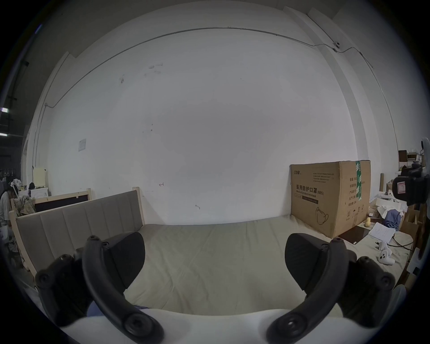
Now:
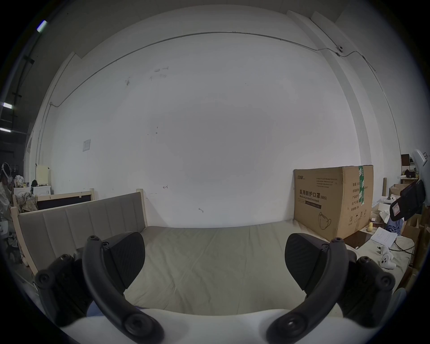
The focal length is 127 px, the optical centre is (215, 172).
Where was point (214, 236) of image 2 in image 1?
[211, 233]
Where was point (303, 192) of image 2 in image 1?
[300, 188]
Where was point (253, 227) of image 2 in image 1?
[250, 223]
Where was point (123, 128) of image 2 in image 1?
[118, 126]
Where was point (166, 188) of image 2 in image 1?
[163, 185]
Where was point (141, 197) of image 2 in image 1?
[137, 196]
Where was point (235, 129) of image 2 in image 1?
[230, 124]
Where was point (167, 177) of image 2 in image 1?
[163, 175]
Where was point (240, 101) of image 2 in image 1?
[236, 97]
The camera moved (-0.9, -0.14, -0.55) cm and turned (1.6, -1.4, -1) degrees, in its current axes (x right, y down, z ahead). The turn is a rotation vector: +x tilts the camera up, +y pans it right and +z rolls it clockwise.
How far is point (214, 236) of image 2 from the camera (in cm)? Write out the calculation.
In image 1: (211, 233)
Lens distortion: too large to triangulate
Depth ≈ 91.7 cm
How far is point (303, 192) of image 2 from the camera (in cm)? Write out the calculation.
In image 1: (300, 188)
Lens distortion: too large to triangulate
Depth ≈ 95.3 cm
